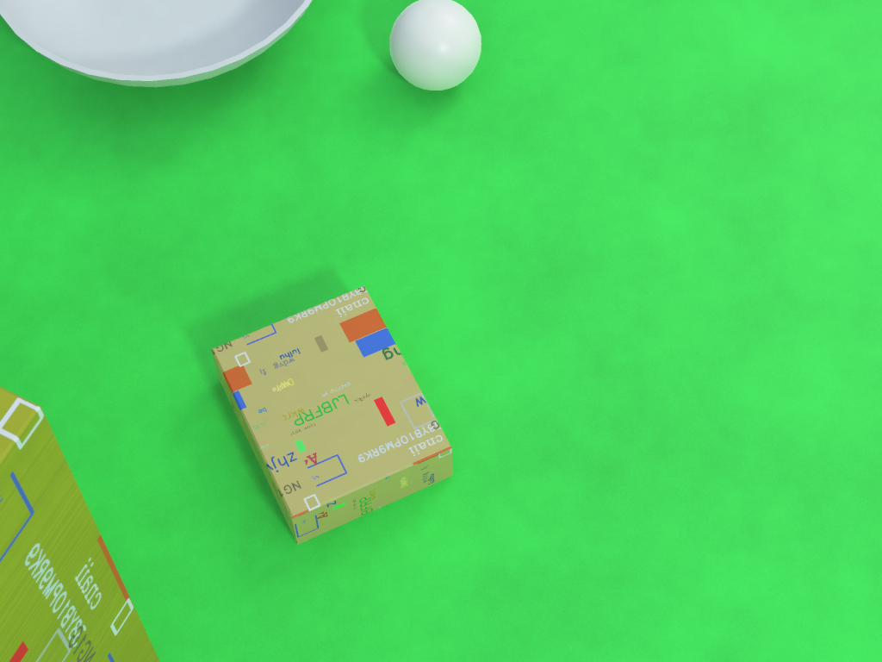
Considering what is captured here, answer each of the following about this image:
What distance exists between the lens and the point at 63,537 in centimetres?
54.0

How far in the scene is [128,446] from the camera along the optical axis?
2.401 ft

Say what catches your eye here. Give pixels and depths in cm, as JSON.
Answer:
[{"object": "box", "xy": [332, 414], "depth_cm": 70.7}]

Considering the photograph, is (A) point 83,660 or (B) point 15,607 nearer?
(B) point 15,607

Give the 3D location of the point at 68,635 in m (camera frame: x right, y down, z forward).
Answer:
(-0.124, 0.101, 0.578)

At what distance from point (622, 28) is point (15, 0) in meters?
0.289

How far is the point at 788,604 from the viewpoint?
27.28 inches

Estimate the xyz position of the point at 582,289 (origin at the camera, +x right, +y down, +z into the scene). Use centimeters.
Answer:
(6.2, -1.8, 76.7)

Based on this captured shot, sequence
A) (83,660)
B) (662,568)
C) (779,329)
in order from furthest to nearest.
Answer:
(779,329)
(662,568)
(83,660)

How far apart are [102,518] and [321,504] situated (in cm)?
9.6

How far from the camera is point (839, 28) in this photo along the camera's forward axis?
2.748 ft

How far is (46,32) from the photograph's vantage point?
82.0cm

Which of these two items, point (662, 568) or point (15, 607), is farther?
point (662, 568)

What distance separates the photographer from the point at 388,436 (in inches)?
27.62

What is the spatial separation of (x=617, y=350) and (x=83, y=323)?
23.3 cm

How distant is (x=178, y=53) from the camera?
83.0cm

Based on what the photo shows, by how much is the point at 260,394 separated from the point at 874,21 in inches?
14.02

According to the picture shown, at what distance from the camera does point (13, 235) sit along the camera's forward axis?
2.576 feet
